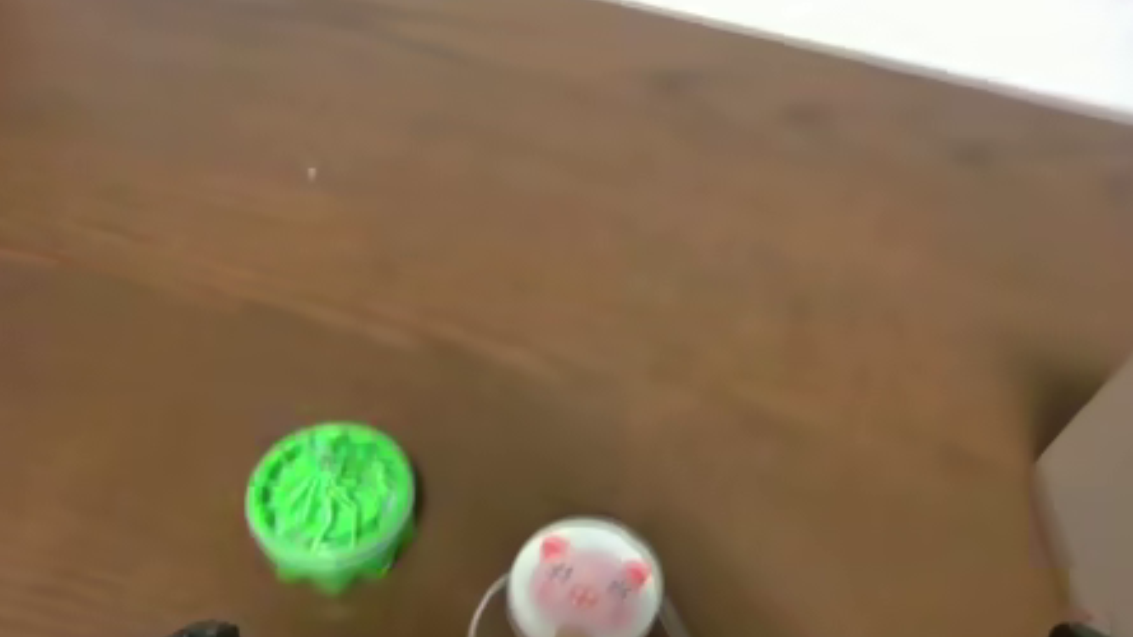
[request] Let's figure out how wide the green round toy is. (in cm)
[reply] 4.9 centimetres.
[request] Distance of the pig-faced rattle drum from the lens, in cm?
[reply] 26.9 centimetres.
